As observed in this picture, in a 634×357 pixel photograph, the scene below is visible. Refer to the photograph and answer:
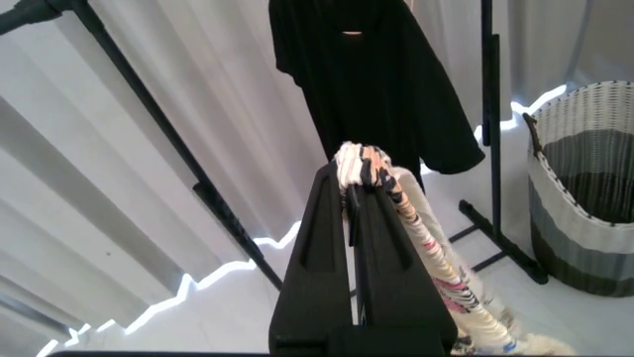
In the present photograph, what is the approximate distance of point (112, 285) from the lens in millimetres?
1241

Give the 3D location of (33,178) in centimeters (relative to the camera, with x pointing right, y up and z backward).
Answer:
(-86.0, 1.2, -96.5)

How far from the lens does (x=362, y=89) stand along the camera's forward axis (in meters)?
0.623

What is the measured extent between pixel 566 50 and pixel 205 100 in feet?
5.206

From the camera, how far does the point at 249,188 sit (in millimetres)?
1264

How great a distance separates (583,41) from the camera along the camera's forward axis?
144.5 cm

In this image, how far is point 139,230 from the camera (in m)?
1.196

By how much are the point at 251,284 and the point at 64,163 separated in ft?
2.605

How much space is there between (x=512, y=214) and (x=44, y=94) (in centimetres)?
157.2

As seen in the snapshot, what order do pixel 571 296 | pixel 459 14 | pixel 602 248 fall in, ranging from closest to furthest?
pixel 602 248 < pixel 571 296 < pixel 459 14

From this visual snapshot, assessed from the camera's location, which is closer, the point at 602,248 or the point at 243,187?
the point at 602,248

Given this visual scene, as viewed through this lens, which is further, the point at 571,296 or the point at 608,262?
the point at 571,296

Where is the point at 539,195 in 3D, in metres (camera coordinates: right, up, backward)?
(0.599, -0.038, -0.864)

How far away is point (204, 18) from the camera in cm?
92.0

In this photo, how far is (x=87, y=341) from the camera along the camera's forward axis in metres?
1.402

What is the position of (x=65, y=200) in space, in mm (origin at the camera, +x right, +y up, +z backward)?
(-819, -62, -1040)

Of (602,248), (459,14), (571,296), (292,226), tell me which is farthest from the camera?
(292,226)

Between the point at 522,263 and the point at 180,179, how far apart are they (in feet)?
3.906

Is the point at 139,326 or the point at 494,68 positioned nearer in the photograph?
the point at 494,68

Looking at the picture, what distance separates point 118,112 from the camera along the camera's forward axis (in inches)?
37.80

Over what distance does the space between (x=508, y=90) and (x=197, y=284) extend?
5.273 ft

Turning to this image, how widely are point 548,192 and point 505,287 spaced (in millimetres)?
400

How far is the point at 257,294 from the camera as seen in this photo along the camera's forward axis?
131.4cm
